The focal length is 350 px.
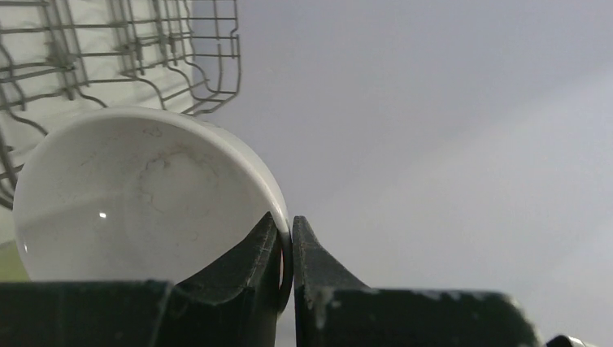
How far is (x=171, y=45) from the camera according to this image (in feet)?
1.782

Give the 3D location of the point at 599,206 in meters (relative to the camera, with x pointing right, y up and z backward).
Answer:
(0.558, -0.062, -0.673)

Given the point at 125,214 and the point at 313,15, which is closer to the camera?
the point at 125,214

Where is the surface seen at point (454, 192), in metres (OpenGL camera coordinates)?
(0.289, -0.037, -0.693)

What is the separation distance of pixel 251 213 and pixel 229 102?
56.5cm

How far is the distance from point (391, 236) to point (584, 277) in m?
0.392

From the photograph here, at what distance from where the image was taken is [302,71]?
2.193 feet

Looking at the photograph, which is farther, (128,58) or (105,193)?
(128,58)

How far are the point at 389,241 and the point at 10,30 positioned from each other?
25.93 inches

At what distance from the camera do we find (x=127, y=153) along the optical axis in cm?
15.4

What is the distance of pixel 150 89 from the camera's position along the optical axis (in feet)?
1.676

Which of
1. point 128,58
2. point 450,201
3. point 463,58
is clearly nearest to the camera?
point 128,58

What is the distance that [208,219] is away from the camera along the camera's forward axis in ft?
0.562

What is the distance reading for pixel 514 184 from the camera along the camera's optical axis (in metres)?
0.679

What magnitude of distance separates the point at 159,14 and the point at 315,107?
0.306m

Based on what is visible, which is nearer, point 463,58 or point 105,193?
point 105,193

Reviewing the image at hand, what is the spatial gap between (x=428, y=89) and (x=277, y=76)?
0.281 m

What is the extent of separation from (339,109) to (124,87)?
1.229 ft

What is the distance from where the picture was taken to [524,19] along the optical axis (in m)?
0.613

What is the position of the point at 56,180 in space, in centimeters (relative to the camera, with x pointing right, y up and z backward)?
(-10.4, -0.3, -14.3)

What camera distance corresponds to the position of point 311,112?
2.243 ft

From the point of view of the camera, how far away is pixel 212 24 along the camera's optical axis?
642 mm

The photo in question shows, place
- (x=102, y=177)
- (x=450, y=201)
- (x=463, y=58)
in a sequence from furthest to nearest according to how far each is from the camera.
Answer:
(x=450, y=201), (x=463, y=58), (x=102, y=177)
